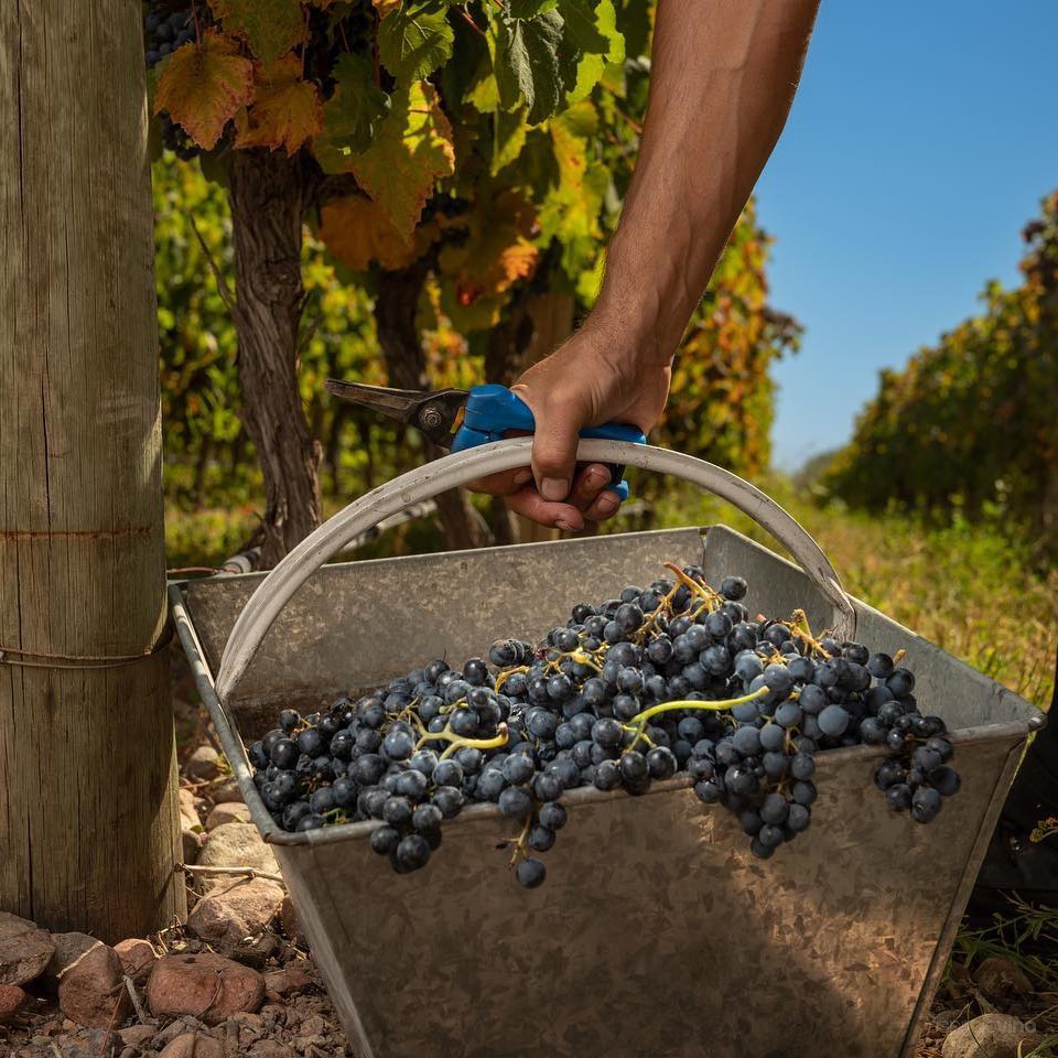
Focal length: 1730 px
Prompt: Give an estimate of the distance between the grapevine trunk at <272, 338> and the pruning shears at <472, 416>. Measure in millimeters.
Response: Around 469 mm.

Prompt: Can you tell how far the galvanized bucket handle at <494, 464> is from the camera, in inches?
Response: It's about 39.4 in away.

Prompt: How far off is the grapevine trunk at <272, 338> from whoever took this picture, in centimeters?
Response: Its depth is about 147.1 cm.

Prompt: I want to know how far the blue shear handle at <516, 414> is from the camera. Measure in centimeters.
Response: 104.7 cm from the camera.

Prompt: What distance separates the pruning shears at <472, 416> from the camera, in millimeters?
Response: The depth is 1050 mm.

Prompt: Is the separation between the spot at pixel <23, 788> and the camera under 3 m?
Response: yes

